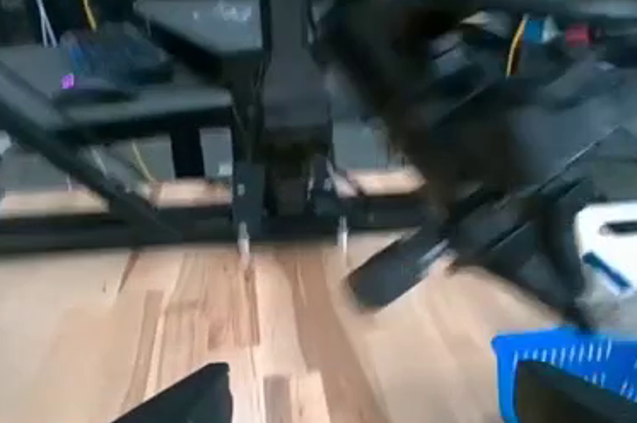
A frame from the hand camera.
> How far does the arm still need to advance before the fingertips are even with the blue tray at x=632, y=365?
0.250 meters
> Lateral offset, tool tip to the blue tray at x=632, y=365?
Right 0.202 meters
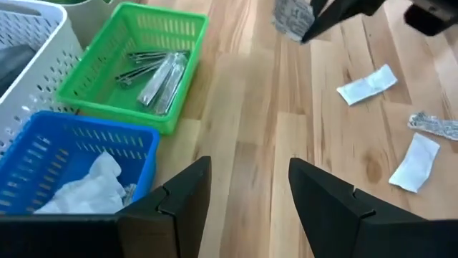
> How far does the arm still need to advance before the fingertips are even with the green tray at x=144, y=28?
0.230 meters
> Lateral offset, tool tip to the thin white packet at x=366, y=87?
Right 0.172 meters
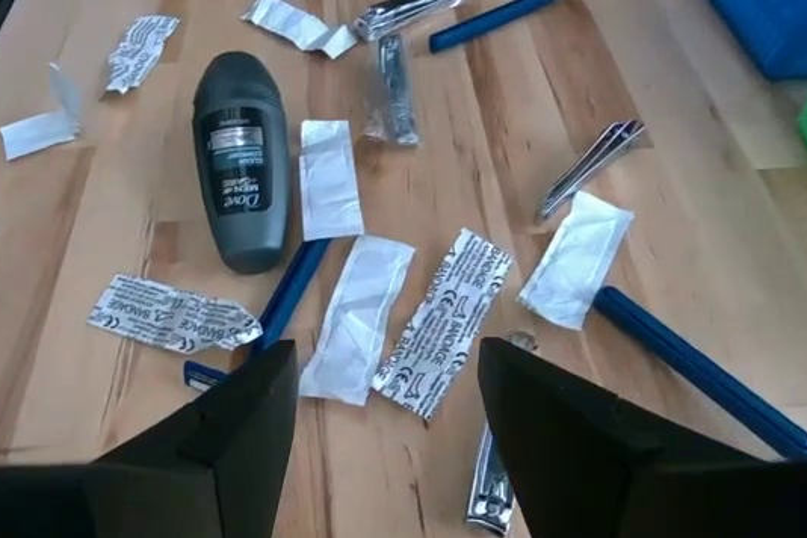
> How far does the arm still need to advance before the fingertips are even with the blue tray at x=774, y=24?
0.201 meters
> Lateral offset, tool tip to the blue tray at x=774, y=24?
Right 0.221 meters
